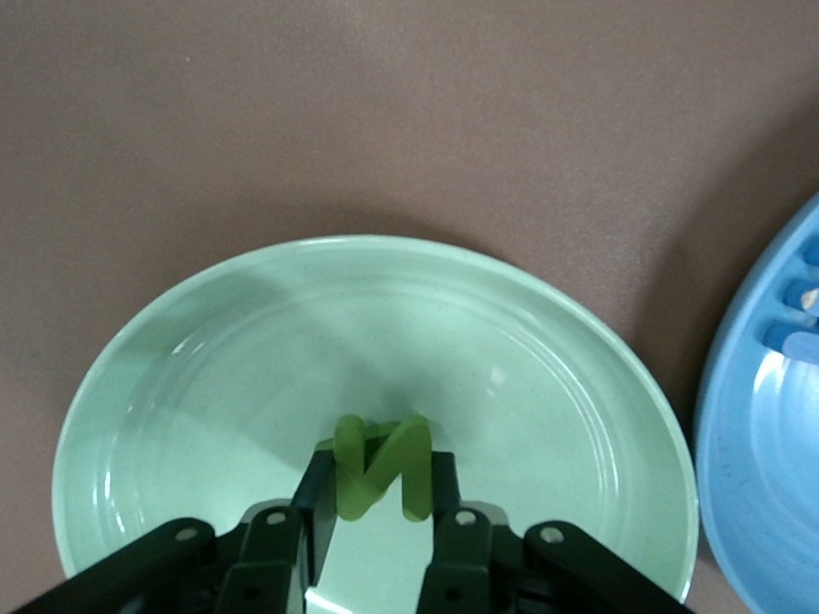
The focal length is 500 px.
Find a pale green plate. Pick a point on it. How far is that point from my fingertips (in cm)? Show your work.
Where the fingertips would meet: at (382, 499), depth: about 16.4 cm
Pale green plate: at (200, 415), depth: about 16.5 cm
Ahead = object depth - fingertip depth = 16.5 - 16.4 = 0.1 cm
Right of the fingertips: about -6.1 cm
Down from the fingertips: about -2.8 cm
Total distance = sqrt(ahead^2 + right^2 + down^2) = sqrt(0.1^2 + (-6.1)^2 + (-2.8)^2) = 6.7 cm
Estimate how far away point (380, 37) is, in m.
0.14
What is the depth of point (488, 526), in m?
0.12
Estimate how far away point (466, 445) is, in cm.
16.7
